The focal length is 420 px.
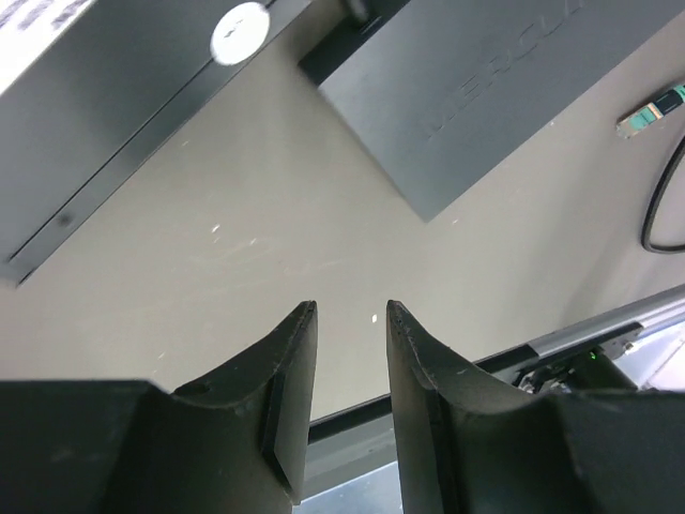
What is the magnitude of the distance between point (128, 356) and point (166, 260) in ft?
0.231

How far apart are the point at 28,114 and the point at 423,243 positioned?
0.209 meters

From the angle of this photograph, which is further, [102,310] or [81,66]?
[102,310]

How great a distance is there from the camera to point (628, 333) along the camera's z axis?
533 millimetres

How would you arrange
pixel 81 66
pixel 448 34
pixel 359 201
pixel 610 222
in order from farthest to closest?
pixel 610 222 → pixel 359 201 → pixel 448 34 → pixel 81 66

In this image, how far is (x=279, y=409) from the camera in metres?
0.072

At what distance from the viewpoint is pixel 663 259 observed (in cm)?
44.7

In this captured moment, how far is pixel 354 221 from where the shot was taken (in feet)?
0.768

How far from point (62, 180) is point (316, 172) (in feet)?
0.344

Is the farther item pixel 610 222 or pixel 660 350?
pixel 660 350

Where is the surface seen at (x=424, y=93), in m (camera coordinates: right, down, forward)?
(0.031, -0.067, 0.170)

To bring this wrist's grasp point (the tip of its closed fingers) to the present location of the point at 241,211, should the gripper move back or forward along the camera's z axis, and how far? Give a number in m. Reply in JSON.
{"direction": "forward", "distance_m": 0.052}

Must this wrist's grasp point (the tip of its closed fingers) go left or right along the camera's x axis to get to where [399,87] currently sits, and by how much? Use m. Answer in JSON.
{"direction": "right", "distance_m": 0.019}

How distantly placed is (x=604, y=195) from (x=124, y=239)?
0.327 m

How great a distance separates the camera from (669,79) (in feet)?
0.858

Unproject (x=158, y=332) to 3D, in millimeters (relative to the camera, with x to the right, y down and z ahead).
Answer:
(-104, 41, 230)

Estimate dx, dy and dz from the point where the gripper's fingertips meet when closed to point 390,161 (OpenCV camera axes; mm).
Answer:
(18, -62, 36)

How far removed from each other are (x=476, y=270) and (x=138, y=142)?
249 millimetres

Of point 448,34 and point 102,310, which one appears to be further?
point 102,310

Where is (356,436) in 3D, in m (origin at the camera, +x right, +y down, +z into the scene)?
(0.009, 0.179, 0.418)

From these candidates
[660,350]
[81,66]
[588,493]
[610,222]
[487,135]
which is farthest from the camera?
[660,350]

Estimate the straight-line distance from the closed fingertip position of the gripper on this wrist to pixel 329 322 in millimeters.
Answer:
138

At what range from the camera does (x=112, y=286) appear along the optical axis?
0.199m

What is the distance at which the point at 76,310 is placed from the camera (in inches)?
7.85

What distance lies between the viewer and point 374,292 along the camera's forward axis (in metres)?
0.283

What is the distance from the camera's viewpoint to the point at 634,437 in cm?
3.1

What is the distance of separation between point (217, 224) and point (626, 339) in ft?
1.870
